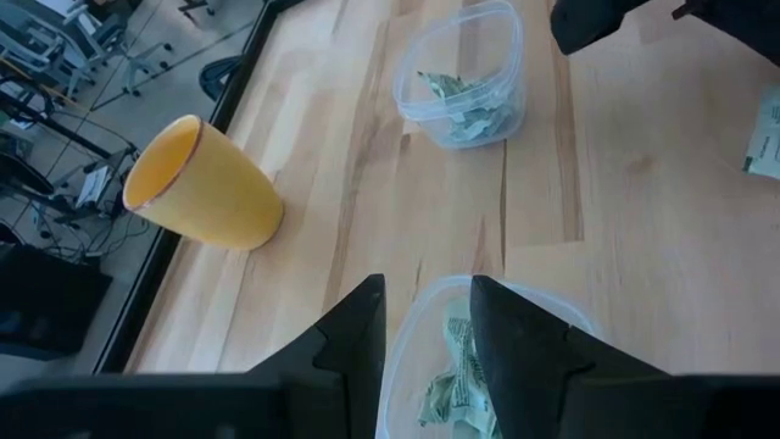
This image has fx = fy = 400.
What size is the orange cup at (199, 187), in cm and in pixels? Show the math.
Actual size: about 12.3 cm
Opposite edges: (145, 151), (272, 235)
Size in the image = sqrt((272 - 145)^2 + (235 - 151)^2) = 152 px
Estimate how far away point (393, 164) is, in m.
0.317
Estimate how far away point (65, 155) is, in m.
3.438
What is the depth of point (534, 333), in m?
0.071
